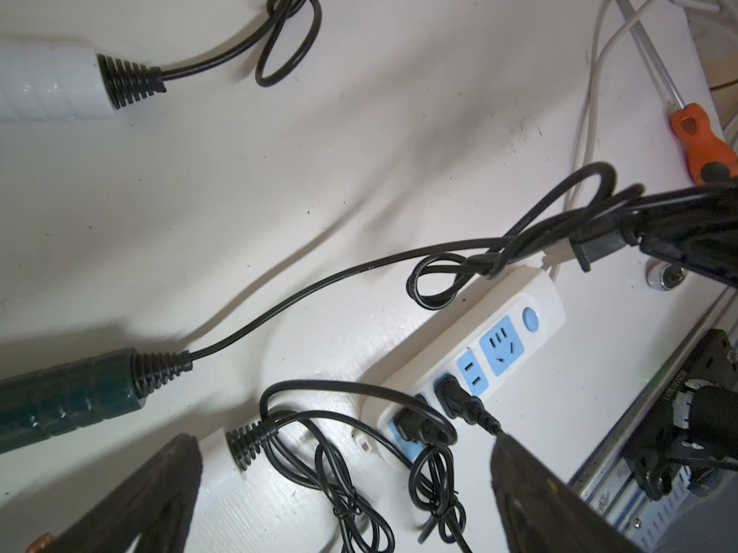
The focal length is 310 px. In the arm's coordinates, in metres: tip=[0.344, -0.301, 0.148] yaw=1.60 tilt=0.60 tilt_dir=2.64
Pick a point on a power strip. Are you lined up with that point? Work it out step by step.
Power strip: pixel (485, 346)
Going straight down, the gripper lands at: (284, 360)
Offset right in the image ≈ 0.147 m
Offset up in the image ≈ 0.005 m
Image right, in the arm's axes = (cos(yaw), sin(yaw)) = (cos(1.60), sin(1.60)) = (-0.029, 1.000)
Image up, in the arm's axes = (-sin(yaw), cos(yaw)) = (-1.000, -0.029)
Move = offset right × image right + offset up × image up = 0.147 × (-0.029, 1.000) + 0.005 × (-1.000, -0.029) = (-0.009, 0.147) m
Goal = tip + move = (0.344, -0.301) + (-0.009, 0.147) = (0.335, -0.154) m
Distance to move = √((-0.009)² + 0.147²) = 0.147 m
Lined up (within 0.02 m)? 0.147 ≥ 0.02, so no
